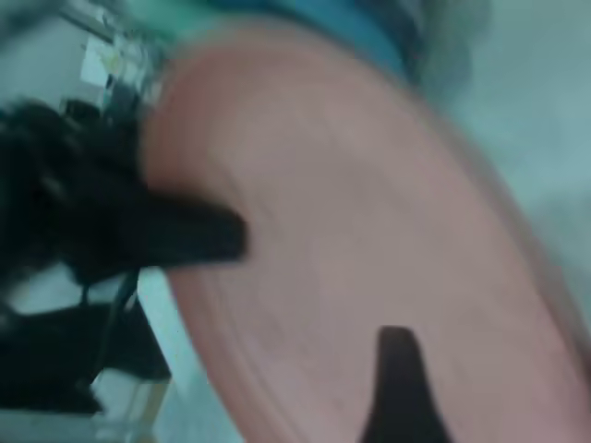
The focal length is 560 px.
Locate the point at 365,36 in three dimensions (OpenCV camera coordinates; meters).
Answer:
(0.048, -0.123, 0.365)

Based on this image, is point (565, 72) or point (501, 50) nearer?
point (565, 72)

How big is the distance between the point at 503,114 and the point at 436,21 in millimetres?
111

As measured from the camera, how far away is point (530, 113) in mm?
313

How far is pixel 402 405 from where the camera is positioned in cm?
9.2

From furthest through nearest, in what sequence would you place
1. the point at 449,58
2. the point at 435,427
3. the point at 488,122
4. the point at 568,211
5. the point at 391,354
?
the point at 449,58 > the point at 488,122 > the point at 568,211 > the point at 391,354 > the point at 435,427

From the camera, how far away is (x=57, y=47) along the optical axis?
231.2 centimetres

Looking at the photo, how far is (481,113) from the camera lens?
0.345m

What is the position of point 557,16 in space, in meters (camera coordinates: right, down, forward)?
(0.145, -0.114, 0.308)

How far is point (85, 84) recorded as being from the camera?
239.7 centimetres

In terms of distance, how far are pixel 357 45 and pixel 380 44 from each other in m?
0.016

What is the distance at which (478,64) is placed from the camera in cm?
35.4

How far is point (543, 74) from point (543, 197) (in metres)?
0.069

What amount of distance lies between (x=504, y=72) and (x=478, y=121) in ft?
0.102

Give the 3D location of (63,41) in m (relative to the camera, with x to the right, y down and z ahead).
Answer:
(-0.925, -0.756, 2.309)

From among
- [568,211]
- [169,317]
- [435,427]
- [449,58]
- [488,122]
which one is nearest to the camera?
[435,427]

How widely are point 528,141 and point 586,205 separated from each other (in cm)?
5.3

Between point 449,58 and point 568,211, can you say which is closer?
point 568,211

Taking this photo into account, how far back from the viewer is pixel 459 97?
363 millimetres

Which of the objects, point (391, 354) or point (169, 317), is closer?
point (391, 354)

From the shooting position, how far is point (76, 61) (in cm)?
236.1

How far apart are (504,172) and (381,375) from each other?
0.819 ft

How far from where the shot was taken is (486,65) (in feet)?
1.144
